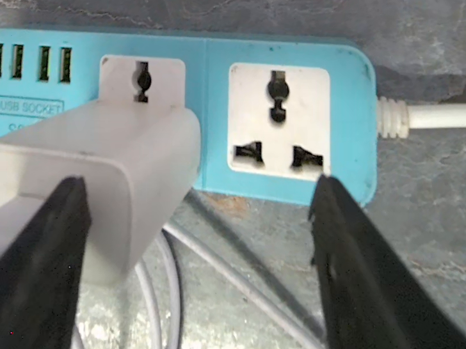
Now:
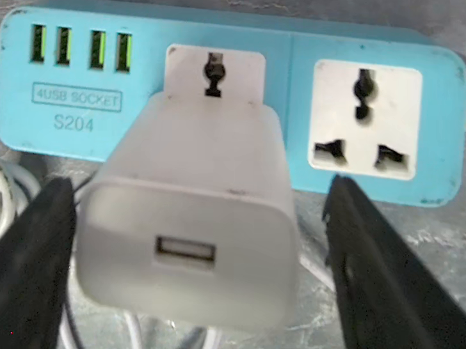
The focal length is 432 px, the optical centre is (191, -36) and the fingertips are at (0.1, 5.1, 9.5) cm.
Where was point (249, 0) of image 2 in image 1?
[183, 28]
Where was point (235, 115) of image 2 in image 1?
[150, 113]
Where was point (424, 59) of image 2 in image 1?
[330, 58]
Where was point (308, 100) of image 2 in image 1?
[225, 103]
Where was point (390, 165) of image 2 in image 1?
[307, 168]
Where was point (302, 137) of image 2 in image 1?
[221, 140]
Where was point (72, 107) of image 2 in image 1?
[23, 116]
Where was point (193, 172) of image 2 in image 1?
[66, 143]
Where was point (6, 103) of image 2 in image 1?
out of view
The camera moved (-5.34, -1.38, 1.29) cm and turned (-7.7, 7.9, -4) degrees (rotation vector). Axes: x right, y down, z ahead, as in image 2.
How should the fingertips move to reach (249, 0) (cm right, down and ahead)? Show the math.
Match in image 1: (183, 28)
Lens distortion: small
Without the rotation = (183, 28) rotated by (7.7, -7.9, 4) degrees = (121, -33)
Parallax in x = 121 - 249 = -128 px
Pixels from centre = 121 - 191 = -70 px
Depth = (focal length × move right - pixels from centre × move ahead) / parallax = (432 × (-5.34) - (-70) × 1.29) / (-128) = (-2306.88 - (-90.3)) / (-128) = -2216.58 / (-128) = 17.3 cm
Right of the camera = (x - centre x) × depth / focal length = (249 - 191) × 17.3 / 432 = 2.3 cm
Down from the camera = (y - centre y) × depth / focal length = (0 - (-36)) × 17.3 / 432 = 1.4 cm
Offset = (right, down, depth) - fingertips = (2.3, 1.4, 17.3) - (0.1, 5.1, 9.5) = (2.2, -3.7, 7.8) cm
Between the fingers? no
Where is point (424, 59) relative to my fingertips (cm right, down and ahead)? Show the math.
Match in image 1: (330, 58)
Lens distortion: small
Without the rotation = (330, 58) rotated by (7.7, -7.9, 4) degrees = (260, 3)
Parallax in x = 260 - 424 = -164 px
Pixels from centre = 260 - 191 = 69 px
Depth = (focal length × move right - pixels from centre × move ahead) / parallax = (432 × (-5.34) - 69 × 1.29) / (-164) = (-2306.88 - 89.01) / (-164) = -2395.89 / (-164) = 14.6 cm
Right of the camera ≈ 7.9 cm
Down from the camera ≈ 3.0 cm
Offset = (right, down, depth) - fingertips = (7.9, 3.0, 14.6) - (0.1, 5.1, 9.5) = (7.8, -2.1, 5.1) cm
Between the fingers? no
